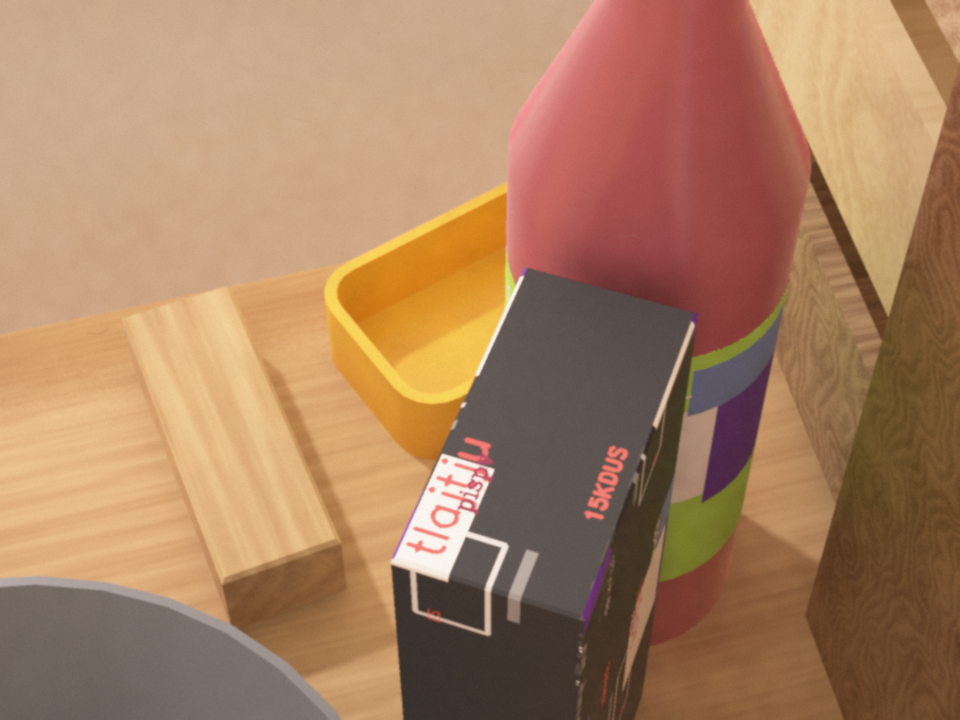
Question: Checking: how far is the surface at (229, 349) from the block located at (234, 458)? A rough figure will do.
Answer: Best guess: 5 cm.

Question: i need the depth for the box located at (547, 513)
A rough figure will do.
Answer: I'd say 38 cm.

Question: How distant is the box located at (547, 513) from the surface at (871, 352)? A rough figure will do.
Answer: It's about 20 cm.

Question: What's the camera depth reading for the block located at (234, 458)? A rough figure will do.
Answer: Maybe 58 cm.

Question: What's the 3D distance the surface at (109, 218) to the surface at (485, 231)? A rough figure will do.
Answer: My estimate is 27 cm.

